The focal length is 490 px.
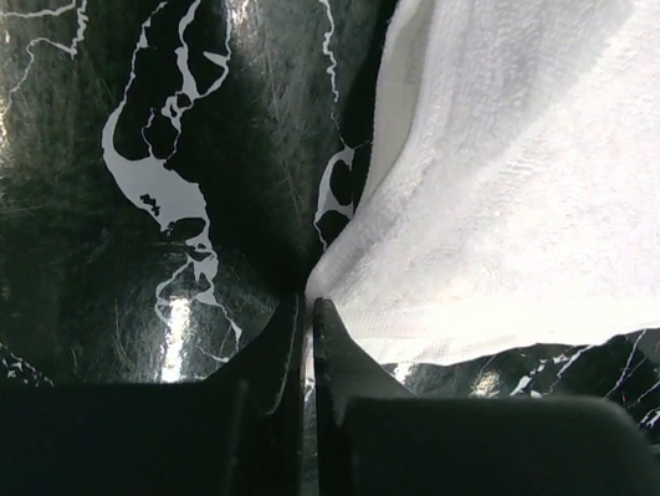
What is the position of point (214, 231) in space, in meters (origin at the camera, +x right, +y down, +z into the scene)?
(-0.031, -0.004, 0.129)

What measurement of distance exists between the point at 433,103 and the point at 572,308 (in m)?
0.13

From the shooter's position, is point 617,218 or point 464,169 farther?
point 617,218

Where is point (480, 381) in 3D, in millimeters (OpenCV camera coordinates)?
(69, 62, 225)

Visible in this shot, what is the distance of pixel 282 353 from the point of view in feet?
0.32

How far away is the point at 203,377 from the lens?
16.1 cm

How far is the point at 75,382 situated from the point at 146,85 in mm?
94

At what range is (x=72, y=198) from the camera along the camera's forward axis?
111mm

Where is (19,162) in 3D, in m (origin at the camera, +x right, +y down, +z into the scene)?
(-0.067, -0.019, 0.102)

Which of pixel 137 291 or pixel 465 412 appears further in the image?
pixel 137 291

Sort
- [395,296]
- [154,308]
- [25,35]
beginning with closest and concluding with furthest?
[25,35], [154,308], [395,296]

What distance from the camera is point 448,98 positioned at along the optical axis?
12.8 centimetres

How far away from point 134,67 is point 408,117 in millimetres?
68

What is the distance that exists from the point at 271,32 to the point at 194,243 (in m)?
0.06

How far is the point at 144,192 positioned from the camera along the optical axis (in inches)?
4.56

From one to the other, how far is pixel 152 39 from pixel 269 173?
0.136 feet

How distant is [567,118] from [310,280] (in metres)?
0.09

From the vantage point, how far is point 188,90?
10.6 cm

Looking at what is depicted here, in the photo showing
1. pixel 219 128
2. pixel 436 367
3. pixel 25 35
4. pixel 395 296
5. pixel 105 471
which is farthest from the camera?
pixel 436 367

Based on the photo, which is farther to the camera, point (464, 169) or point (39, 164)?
point (464, 169)

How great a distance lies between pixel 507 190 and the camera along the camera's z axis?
151mm

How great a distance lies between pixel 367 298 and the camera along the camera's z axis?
0.524ft

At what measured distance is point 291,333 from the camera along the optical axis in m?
0.11
